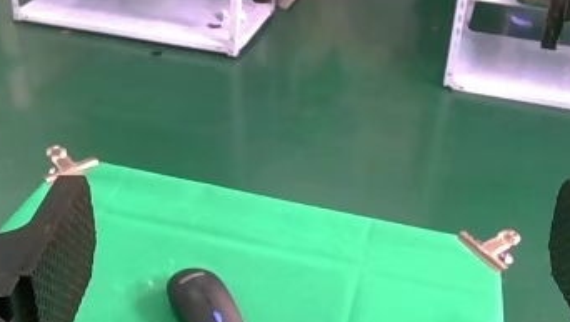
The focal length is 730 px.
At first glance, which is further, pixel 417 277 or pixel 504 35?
pixel 504 35

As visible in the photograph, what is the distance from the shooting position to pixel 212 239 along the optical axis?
2.811 feet

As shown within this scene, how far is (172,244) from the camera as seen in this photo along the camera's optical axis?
0.845m

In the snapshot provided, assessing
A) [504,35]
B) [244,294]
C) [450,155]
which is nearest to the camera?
[244,294]

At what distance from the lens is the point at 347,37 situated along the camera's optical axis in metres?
2.650

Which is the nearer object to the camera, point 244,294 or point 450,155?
point 244,294

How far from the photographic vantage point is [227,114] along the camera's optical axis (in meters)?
2.163

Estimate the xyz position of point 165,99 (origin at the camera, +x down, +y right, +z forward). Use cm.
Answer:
(-18.9, -36.4, 221.9)

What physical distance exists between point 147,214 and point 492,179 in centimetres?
127.7

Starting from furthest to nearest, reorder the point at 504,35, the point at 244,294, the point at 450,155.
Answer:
the point at 504,35, the point at 450,155, the point at 244,294

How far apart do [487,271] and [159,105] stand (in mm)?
1504

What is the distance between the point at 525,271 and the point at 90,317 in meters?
1.162

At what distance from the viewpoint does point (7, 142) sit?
1981 mm

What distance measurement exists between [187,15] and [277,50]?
0.385m

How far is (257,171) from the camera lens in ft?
6.335

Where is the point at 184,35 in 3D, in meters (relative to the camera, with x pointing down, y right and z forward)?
(-0.438, -0.353, 2.538)

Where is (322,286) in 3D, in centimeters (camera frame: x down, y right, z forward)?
(13.8, 4.1, 80.1)

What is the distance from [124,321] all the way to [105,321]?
1.9 centimetres

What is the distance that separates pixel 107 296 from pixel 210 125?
1.351 meters

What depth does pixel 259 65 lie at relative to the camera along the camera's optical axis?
7.977 feet

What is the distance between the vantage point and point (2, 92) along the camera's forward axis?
2.193m

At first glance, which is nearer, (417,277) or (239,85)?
(417,277)

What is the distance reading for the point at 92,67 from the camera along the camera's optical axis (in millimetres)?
2357
